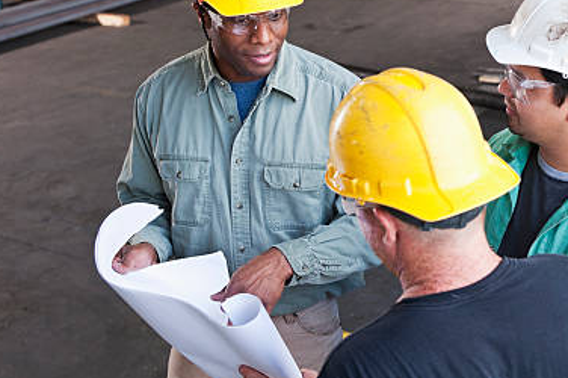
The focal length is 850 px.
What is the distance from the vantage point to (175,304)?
1864mm

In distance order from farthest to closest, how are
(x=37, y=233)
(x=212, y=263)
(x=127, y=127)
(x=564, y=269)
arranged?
1. (x=127, y=127)
2. (x=37, y=233)
3. (x=212, y=263)
4. (x=564, y=269)

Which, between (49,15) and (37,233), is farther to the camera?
(49,15)

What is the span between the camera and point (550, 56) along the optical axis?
2035 millimetres

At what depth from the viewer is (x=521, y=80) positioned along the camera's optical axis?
209cm

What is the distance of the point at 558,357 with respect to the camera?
1.43 m

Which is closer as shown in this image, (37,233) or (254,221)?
(254,221)

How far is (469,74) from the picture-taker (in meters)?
7.65

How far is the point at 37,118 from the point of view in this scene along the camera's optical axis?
734 cm

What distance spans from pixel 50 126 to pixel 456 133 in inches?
239

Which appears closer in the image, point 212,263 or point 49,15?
point 212,263

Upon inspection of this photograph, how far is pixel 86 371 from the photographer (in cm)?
411

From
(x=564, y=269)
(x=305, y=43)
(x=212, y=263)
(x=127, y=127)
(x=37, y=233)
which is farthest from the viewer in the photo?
(x=305, y=43)

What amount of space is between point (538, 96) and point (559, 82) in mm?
60

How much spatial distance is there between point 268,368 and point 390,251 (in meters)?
0.50

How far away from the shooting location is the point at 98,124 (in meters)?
7.09

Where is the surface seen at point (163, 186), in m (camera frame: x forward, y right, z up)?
(2.59, -0.36, 0.01)

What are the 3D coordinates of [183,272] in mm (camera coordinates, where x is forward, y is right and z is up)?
(2187, -253, -212)

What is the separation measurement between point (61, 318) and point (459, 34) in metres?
5.76

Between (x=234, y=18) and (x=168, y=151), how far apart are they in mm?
436

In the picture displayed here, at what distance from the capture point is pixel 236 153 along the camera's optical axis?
240 centimetres

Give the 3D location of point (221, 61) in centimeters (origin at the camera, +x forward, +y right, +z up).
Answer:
(244, -18, 37)

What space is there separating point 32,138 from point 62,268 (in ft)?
7.23
